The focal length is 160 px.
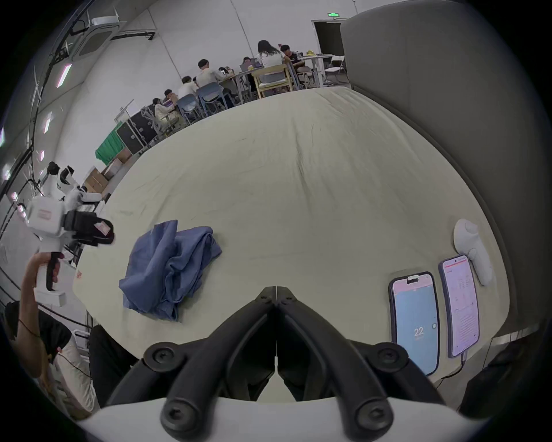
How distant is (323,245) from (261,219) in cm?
13.1

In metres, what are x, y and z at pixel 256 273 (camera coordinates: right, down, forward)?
(-0.033, 0.086, 0.260)

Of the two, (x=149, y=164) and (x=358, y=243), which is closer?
(x=358, y=243)

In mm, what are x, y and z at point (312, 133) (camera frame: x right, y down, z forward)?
(120, -286, 475)

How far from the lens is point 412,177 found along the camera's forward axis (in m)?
0.281

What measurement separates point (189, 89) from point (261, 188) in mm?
3494

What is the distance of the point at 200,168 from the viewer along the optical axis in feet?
1.745

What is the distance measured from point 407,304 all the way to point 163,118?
440.1 cm

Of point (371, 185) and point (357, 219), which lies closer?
point (357, 219)

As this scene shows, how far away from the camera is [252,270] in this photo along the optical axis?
0.867ft

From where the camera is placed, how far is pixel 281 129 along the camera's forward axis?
1.793 ft

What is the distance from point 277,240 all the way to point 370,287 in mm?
172

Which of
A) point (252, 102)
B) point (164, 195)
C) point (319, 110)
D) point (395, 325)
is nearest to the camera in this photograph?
point (395, 325)

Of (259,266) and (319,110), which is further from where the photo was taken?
(319,110)

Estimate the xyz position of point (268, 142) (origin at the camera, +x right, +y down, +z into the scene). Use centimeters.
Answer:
(-2.3, -26.2, 50.4)

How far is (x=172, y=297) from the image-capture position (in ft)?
0.777

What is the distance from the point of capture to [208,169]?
1.665ft

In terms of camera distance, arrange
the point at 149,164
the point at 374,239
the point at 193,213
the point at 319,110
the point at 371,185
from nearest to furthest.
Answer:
the point at 374,239, the point at 371,185, the point at 193,213, the point at 319,110, the point at 149,164

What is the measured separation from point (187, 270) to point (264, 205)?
0.656 ft

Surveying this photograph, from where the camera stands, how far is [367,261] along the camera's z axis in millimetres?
223

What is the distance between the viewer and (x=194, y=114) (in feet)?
10.743

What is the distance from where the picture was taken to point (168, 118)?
272.1 centimetres

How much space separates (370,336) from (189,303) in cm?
30.4
